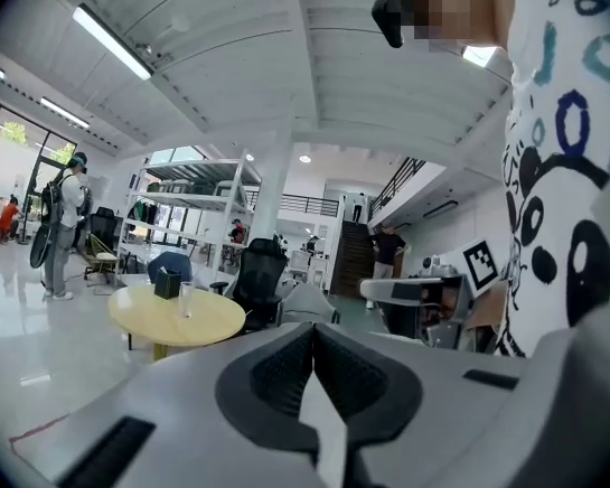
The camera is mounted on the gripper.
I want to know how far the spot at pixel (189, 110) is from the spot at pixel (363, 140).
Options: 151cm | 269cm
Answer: 269cm
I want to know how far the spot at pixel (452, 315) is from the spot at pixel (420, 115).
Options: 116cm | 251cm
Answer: 251cm
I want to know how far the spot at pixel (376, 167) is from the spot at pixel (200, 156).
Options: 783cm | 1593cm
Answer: 783cm
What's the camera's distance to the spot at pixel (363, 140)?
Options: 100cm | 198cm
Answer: 198cm
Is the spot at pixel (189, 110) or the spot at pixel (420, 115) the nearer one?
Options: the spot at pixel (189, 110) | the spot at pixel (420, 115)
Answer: the spot at pixel (420, 115)
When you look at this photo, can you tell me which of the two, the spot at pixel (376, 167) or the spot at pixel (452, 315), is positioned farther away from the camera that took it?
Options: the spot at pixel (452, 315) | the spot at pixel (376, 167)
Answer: the spot at pixel (376, 167)
